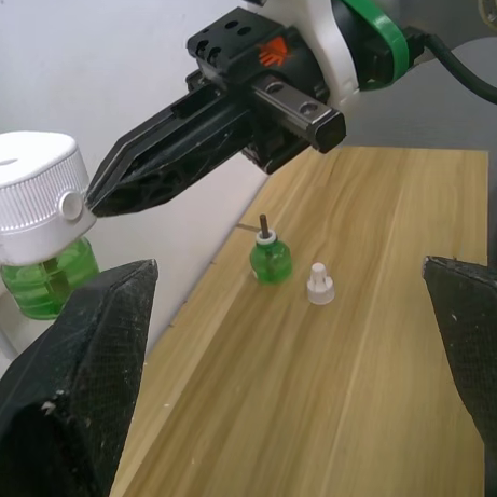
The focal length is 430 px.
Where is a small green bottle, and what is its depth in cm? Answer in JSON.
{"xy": [270, 259], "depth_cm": 46.1}
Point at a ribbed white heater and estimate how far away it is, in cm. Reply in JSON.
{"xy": [11, 190], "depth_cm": 17.2}
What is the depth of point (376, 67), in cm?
18.4
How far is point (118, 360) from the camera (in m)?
0.074
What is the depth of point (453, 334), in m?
0.090
